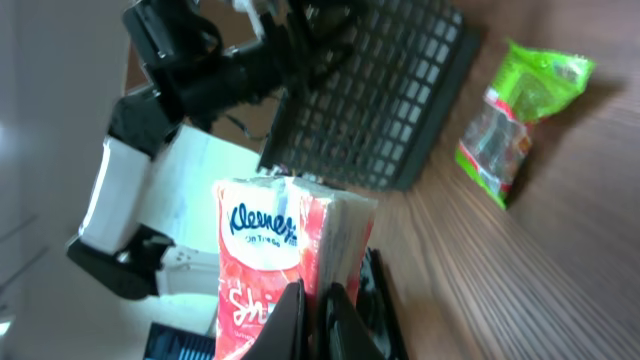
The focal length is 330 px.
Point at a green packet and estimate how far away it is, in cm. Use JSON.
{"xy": [541, 79], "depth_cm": 32.5}
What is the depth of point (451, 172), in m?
0.49
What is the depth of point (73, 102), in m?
2.55
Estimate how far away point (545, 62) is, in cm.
33.0
